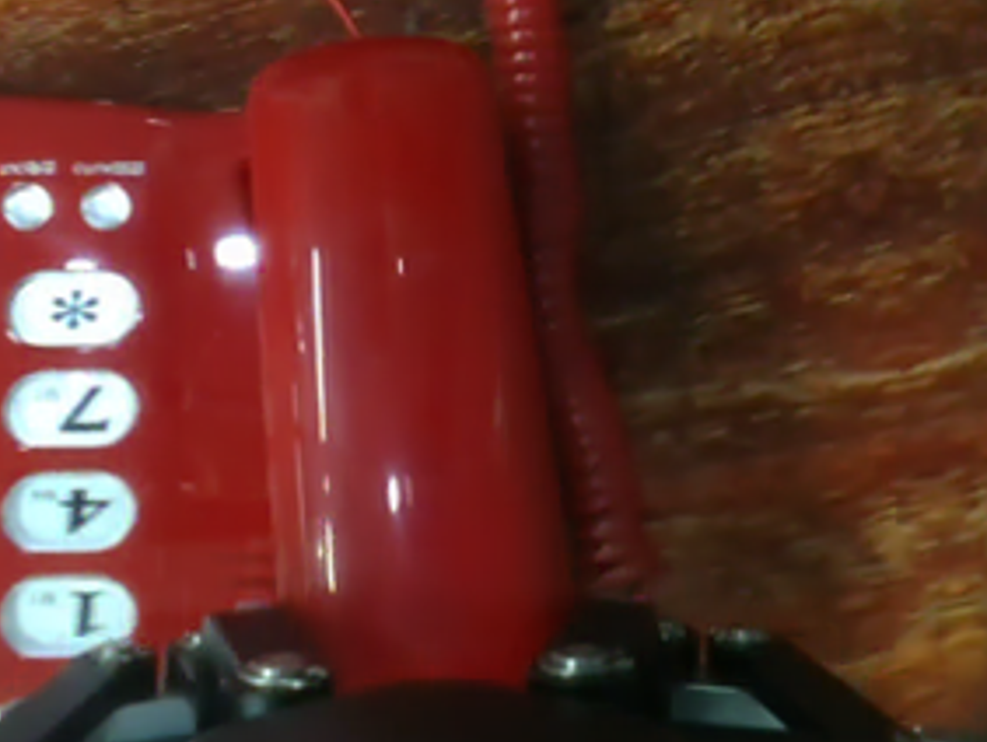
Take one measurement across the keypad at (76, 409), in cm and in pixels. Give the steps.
Real size ≈ 2.4 cm
Edge pixels: (5, 409), (138, 409)
Size in the image = 138 − 5 = 133 px
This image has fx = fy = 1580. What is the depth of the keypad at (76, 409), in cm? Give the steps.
Distance from the camera = focal length × real size / size in the image = 1580 × 2.4 / 133 = 28.5 cm
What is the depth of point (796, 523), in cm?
33.4
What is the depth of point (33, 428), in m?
0.290
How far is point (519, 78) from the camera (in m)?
0.316
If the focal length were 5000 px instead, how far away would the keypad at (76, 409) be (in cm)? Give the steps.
Distance from the camera = focal length × real size / size in the image = 5000 × 2.4 / 133 = 90.2 cm
